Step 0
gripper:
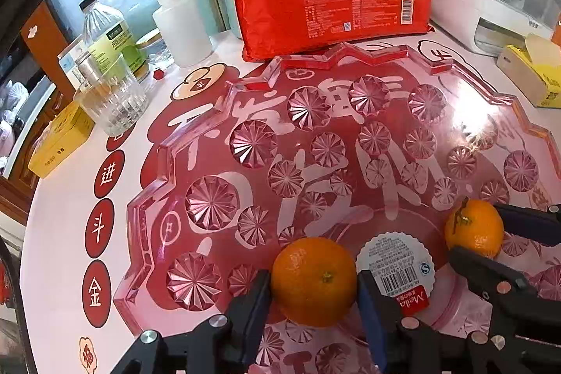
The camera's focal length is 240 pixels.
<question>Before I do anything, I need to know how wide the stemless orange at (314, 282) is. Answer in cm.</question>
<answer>4.1 centimeters</answer>
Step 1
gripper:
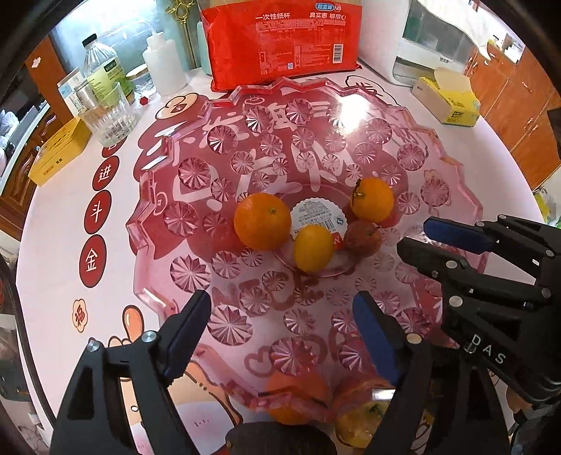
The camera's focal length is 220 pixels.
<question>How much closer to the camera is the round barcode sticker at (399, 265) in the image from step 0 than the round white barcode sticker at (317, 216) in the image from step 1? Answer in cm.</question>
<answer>5.2 centimeters</answer>
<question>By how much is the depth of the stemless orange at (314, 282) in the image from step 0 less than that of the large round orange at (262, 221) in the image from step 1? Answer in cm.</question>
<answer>4.8 centimeters</answer>
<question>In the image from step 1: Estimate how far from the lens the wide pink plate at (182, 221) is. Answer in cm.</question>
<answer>14.9 centimeters</answer>
